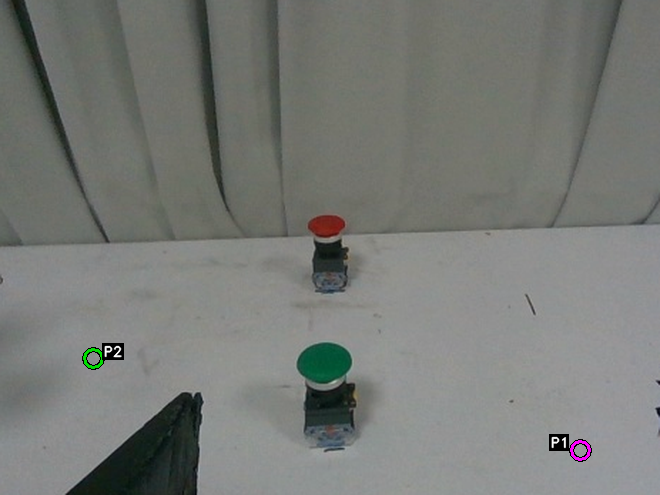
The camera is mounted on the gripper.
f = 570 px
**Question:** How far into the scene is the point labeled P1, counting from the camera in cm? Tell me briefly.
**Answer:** Approximately 39.9 centimeters.

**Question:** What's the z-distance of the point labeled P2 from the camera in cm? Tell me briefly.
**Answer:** Around 53.3 centimeters.

